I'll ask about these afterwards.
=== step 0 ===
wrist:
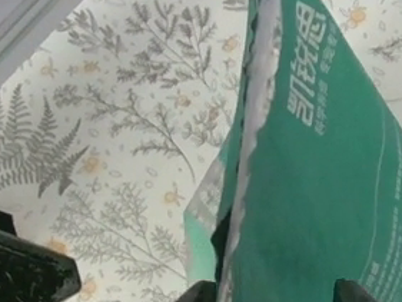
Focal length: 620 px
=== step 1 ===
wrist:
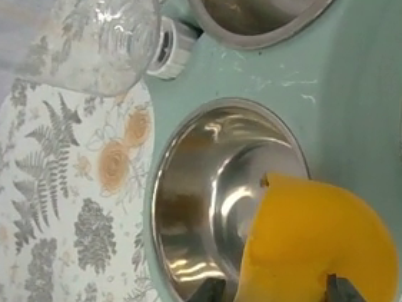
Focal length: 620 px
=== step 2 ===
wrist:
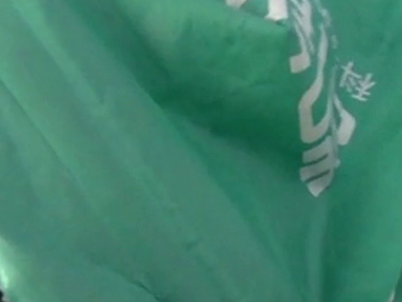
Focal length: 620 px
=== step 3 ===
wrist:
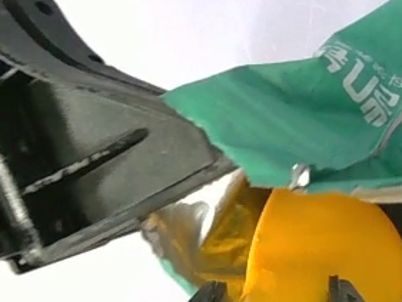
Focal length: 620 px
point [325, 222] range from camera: 175 mm.
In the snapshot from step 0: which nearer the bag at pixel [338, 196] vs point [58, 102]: The bag at pixel [338, 196].
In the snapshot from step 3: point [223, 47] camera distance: 647 mm.
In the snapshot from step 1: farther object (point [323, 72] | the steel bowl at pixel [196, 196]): The steel bowl at pixel [196, 196].
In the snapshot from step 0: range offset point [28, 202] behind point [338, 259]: 379 mm.
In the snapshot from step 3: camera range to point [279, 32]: 639 mm.
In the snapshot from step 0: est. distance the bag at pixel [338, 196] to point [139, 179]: 376 mm.
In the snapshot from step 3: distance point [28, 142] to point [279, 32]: 451 mm.
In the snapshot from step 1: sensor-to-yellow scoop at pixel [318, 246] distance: 173 mm.
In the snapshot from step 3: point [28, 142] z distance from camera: 227 mm.
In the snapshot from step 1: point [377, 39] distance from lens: 281 mm.
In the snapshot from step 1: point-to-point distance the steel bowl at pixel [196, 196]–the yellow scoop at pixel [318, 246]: 189 mm.
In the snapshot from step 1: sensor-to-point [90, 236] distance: 504 mm.
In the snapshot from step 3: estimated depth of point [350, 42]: 212 mm.
